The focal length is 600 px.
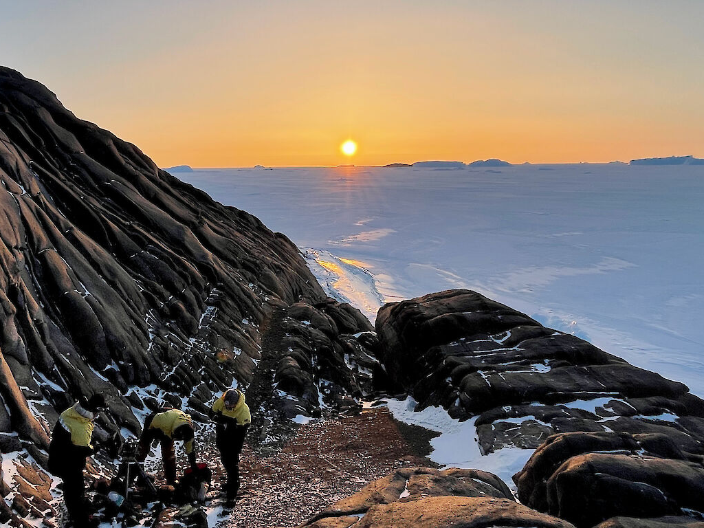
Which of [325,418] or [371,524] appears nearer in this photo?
[371,524]

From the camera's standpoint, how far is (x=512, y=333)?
68.8ft

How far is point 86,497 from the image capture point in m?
10.2

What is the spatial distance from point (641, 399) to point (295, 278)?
23.2 meters

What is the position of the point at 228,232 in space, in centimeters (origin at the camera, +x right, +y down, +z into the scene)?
(-744, -186, 3539)

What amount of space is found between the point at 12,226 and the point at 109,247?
621 centimetres

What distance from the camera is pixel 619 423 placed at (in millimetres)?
16013

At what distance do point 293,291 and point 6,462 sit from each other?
2558 centimetres

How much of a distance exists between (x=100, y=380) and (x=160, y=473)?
12.3ft

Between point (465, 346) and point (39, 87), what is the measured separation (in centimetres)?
2577

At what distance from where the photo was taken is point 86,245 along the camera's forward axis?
1920 centimetres

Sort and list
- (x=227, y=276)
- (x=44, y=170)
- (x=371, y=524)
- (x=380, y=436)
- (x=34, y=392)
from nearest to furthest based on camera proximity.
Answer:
(x=371, y=524) → (x=34, y=392) → (x=380, y=436) → (x=44, y=170) → (x=227, y=276)

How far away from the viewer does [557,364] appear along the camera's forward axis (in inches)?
750

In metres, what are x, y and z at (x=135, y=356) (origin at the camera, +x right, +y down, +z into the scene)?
(-6.01, 2.56, 16.10)

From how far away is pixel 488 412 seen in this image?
1685cm

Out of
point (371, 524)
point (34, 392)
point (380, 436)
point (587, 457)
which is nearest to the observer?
point (371, 524)

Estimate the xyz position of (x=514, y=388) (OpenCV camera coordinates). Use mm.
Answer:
(4452, 3466, 17445)

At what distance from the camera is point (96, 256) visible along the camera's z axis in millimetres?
19087

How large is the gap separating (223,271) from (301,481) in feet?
52.0

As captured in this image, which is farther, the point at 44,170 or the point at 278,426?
the point at 44,170

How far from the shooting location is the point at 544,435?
15397mm

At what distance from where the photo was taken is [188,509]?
10.2 meters

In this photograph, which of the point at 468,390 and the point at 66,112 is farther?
the point at 66,112
